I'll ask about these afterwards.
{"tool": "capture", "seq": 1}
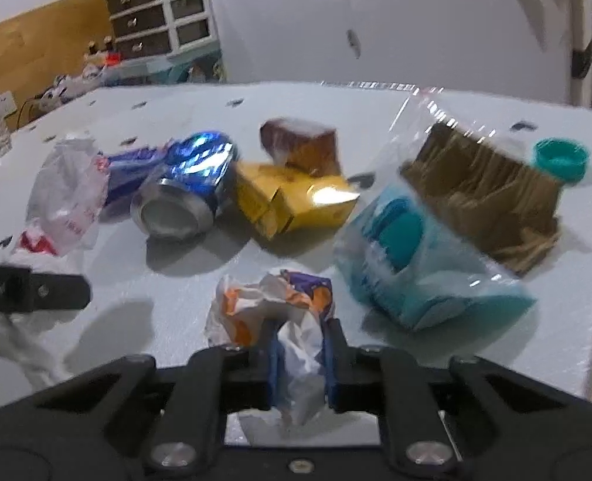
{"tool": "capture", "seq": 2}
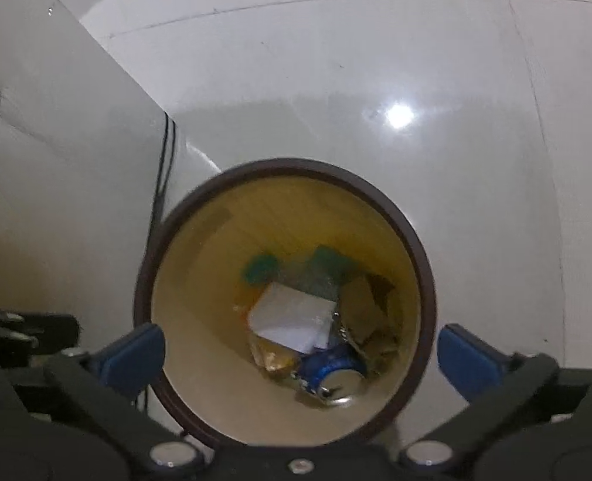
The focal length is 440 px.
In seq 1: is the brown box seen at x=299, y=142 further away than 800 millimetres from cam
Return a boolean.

False

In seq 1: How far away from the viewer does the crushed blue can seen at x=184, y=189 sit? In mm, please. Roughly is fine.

Looks like 304 millimetres.

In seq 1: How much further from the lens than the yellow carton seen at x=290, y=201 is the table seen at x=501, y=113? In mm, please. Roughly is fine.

That's about 148 millimetres.

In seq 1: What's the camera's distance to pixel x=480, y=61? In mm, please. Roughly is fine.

It's roughly 929 millimetres from the lens.

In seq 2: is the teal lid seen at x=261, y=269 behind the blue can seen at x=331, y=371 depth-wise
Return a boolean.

True

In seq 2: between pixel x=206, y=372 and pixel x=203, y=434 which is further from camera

Pixel x=206, y=372 is further.

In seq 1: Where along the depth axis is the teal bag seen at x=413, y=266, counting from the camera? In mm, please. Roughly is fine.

Approximately 177 millimetres.

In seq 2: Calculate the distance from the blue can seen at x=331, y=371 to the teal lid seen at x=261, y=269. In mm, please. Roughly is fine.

That's roughly 159 millimetres.

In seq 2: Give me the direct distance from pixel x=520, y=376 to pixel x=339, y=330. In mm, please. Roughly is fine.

About 410 millimetres, straight-line.

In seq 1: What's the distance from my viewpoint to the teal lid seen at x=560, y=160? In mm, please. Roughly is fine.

It's roughly 320 millimetres from the lens.

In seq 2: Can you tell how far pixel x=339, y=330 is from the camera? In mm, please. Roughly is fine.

It's roughly 481 millimetres from the lens.

